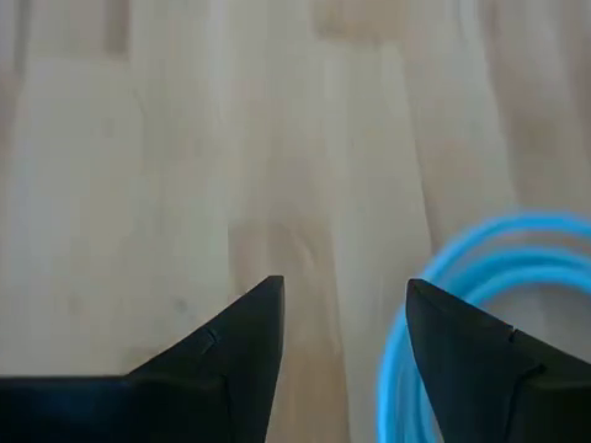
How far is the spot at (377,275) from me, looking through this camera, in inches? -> I'd say 6.7 inches.
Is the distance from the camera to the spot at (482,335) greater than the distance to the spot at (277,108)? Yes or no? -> no
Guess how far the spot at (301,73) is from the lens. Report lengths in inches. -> 7.6 inches from the camera.
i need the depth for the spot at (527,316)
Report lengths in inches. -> Depth: 6.8 inches.
